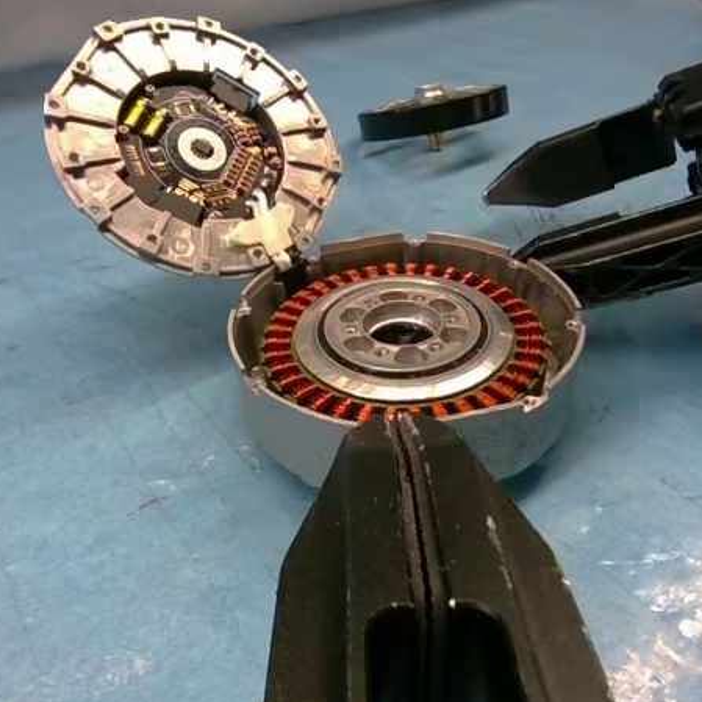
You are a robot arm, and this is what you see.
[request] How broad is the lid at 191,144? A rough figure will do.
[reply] 9 cm
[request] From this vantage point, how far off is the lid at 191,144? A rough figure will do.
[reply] 20 cm
